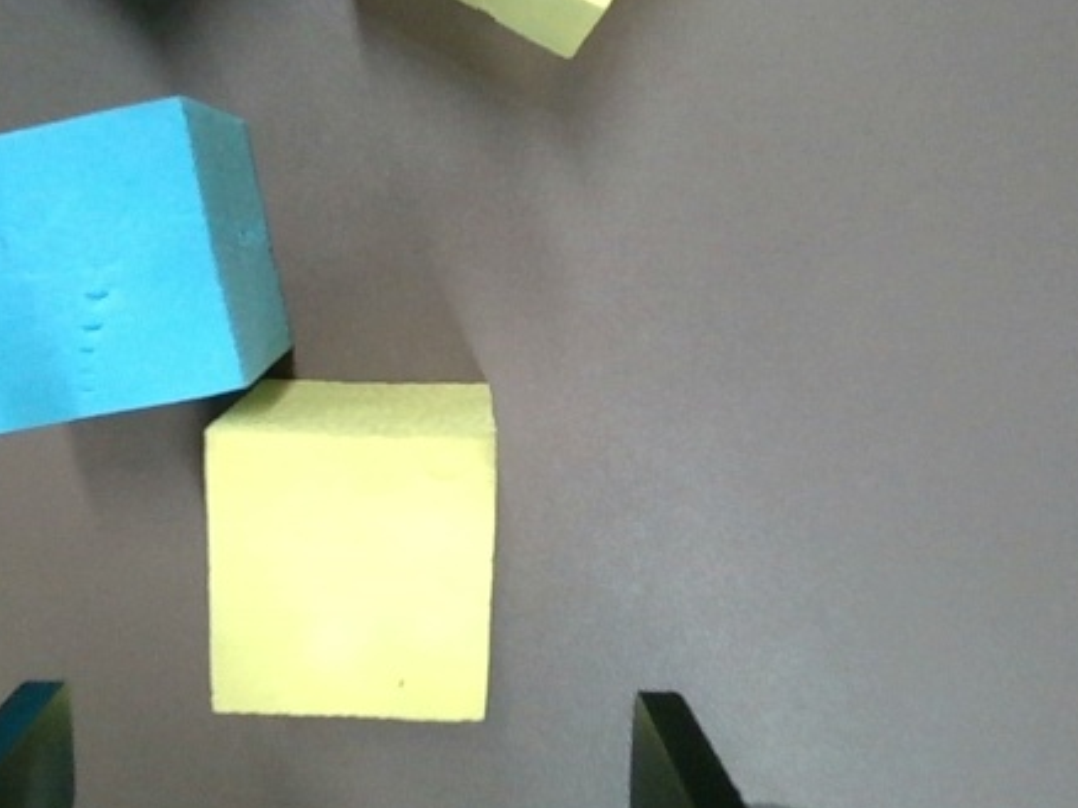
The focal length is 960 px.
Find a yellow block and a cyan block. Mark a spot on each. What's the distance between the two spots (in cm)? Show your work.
Yellow block: pixel (355, 550), depth ≈ 19.7 cm
Cyan block: pixel (84, 296), depth ≈ 18.9 cm
Difference in the image plane ≈ 7.4 cm
Depth difference = 19.7 - 18.9 = 0.8 cm
Distance = √(difference in the image plane² + depth difference²) = √(7.4² + 0.8²) = 7.4 cm
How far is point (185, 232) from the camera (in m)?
0.186
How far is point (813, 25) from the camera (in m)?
0.230
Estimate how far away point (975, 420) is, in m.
0.244
